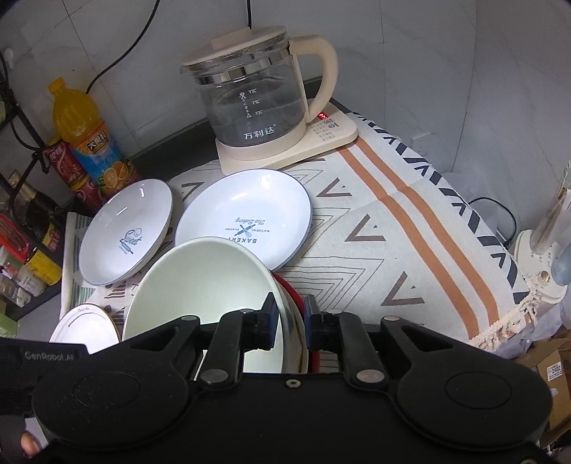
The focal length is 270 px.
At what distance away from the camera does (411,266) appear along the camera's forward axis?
26.0 centimetres

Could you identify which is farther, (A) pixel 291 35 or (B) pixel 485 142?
(B) pixel 485 142

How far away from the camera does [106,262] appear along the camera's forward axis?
350 mm

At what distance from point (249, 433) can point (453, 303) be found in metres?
0.255

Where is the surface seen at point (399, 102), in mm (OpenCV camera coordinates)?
(286, -359, 608)

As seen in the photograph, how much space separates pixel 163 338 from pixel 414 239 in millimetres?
270

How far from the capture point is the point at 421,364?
5.7cm

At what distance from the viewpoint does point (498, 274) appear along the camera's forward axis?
227 mm

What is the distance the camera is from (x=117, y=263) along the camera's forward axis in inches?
13.61

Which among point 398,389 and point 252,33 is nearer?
point 398,389

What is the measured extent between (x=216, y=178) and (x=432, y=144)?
74.4 centimetres

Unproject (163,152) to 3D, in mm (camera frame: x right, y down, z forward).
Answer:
(-252, -162, 454)

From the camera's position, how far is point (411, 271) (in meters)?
0.257

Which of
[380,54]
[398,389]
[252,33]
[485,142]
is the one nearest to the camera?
[398,389]

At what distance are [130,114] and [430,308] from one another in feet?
1.827

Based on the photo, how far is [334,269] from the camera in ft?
0.903

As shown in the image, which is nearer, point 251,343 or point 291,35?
point 251,343

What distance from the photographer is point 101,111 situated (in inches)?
14.02

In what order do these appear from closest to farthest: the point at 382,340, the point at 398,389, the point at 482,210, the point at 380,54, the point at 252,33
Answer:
1. the point at 398,389
2. the point at 382,340
3. the point at 252,33
4. the point at 380,54
5. the point at 482,210

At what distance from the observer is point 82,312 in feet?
0.902

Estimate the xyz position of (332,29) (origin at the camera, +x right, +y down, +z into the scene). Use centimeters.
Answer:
(7.8, -41.5, 40.9)

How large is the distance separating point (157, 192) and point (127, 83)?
0.717 ft

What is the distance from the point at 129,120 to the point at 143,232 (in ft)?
0.749
